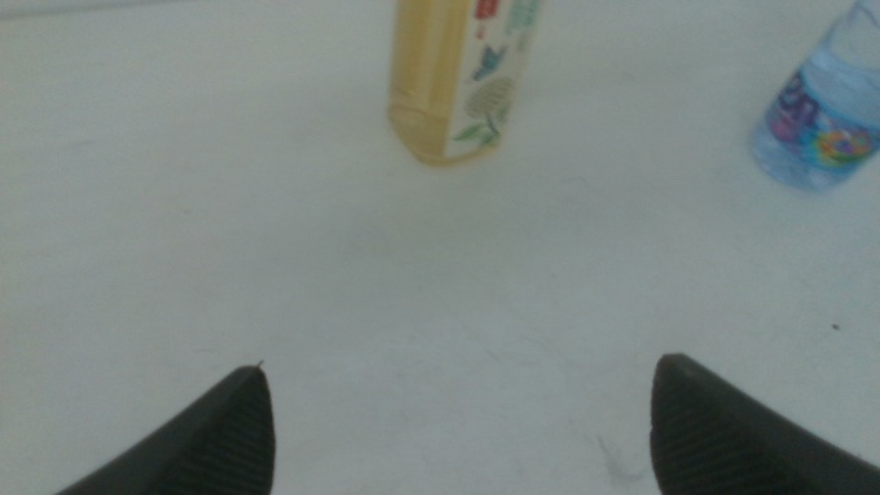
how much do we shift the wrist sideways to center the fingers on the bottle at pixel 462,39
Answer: 6 millimeters right, more or less.
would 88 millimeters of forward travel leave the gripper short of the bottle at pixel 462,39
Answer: Yes.
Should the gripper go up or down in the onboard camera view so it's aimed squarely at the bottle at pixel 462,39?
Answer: Should be up.
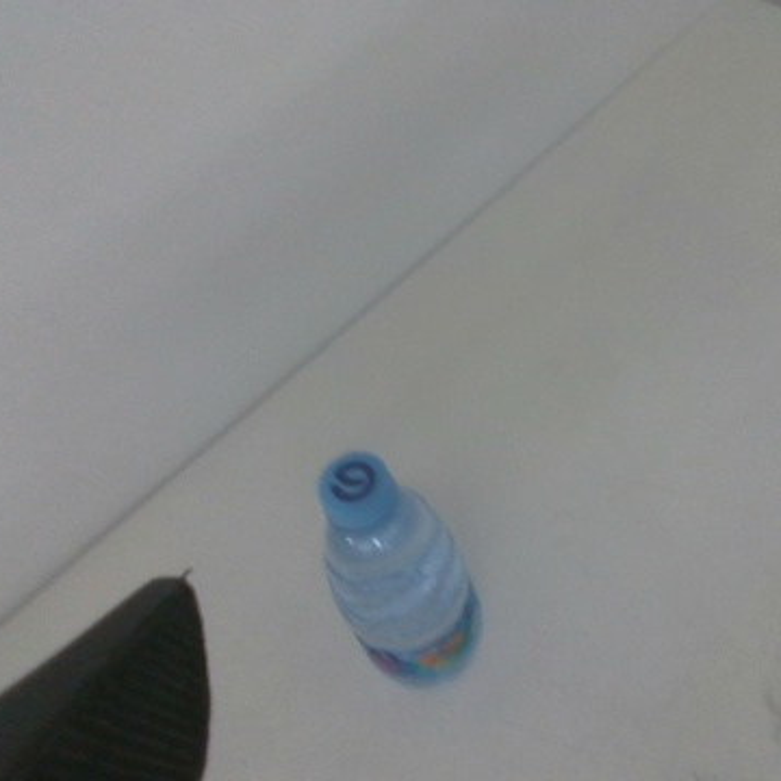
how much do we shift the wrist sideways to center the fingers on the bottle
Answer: 37 millimeters left, more or less.
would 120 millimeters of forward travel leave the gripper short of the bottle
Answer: Yes.
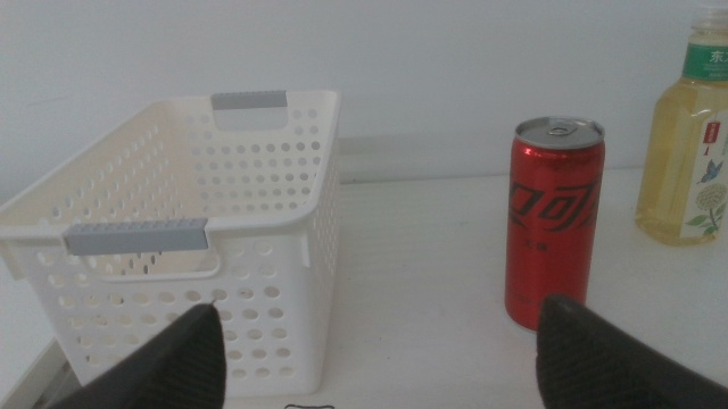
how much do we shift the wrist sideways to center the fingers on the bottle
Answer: 264 millimeters right, more or less.
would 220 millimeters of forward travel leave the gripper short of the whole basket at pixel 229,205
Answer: Yes.
